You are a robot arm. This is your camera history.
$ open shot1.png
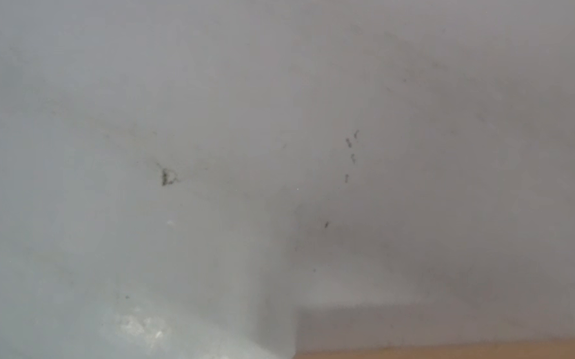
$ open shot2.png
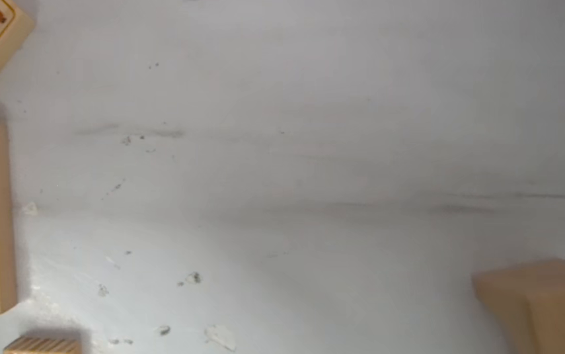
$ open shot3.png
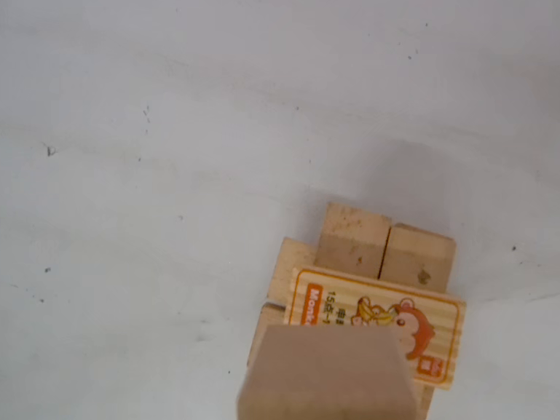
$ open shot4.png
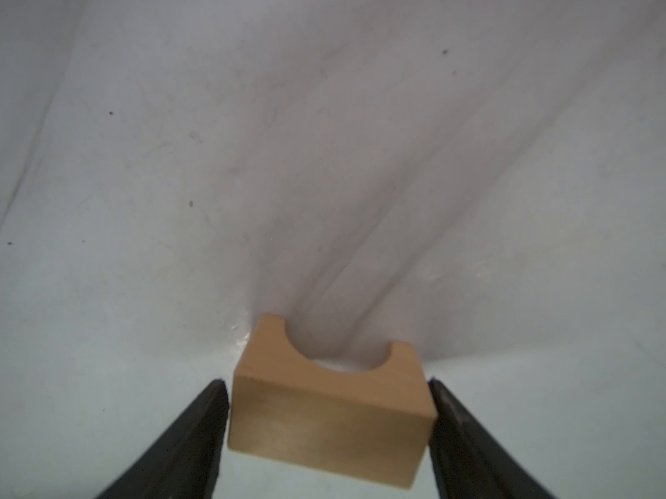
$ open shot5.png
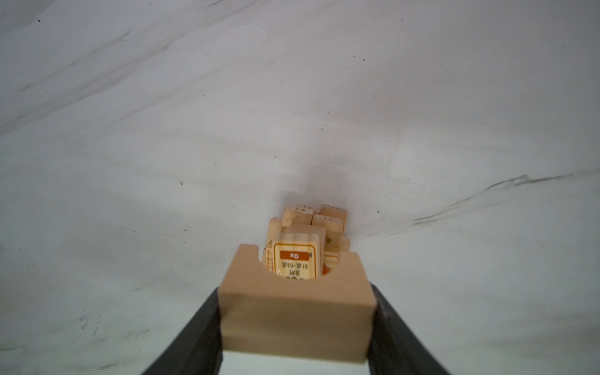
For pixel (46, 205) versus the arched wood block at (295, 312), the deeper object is pixel (46, 205).
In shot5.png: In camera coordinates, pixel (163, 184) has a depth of 25.3 cm.
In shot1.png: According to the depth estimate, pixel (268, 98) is 11.0 cm from the camera.
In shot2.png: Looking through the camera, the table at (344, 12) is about 18.6 cm away.
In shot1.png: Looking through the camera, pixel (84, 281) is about 13.2 cm away.
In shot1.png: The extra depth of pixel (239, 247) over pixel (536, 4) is 2.9 cm.
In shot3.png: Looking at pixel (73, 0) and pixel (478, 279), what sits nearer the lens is pixel (478, 279).
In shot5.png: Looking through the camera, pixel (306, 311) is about 7.8 cm away.
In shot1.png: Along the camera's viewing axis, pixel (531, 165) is 9.4 cm out.
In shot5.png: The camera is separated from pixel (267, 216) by 22.6 cm.
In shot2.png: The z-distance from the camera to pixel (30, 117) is 17.0 cm.
